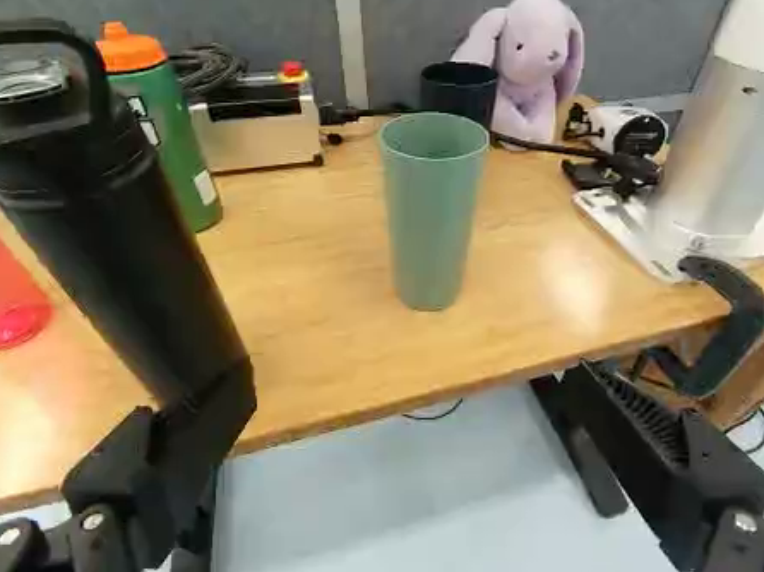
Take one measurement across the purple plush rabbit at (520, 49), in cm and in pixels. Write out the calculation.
Real span ≈ 19.0 cm
Endpoints: (496, 7), (558, 112)
Span in the image = √((558 − 496)² + (112 − 7)²) = 122 px
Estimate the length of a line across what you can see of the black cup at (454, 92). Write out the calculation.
Real span ≈ 7.9 cm
Endpoints: (420, 86), (494, 99)
Span in the image = √((494 − 420)² + (99 − 86)²) = 75 px
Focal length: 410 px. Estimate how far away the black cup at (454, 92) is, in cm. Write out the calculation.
Distance from the camera = focal length × real span ÷ span in the image = 410 × 7.9 ÷ 75 = 43.2 cm
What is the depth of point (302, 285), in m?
0.429
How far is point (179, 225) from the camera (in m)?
0.217
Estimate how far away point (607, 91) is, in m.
0.941
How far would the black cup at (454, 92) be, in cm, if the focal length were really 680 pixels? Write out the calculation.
Distance from the camera = focal length × real span ÷ span in the image = 680 × 7.9 ÷ 75 = 71.6 cm
